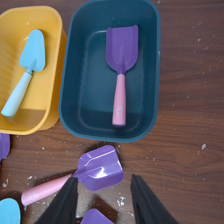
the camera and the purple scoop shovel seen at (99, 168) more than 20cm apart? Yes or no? yes
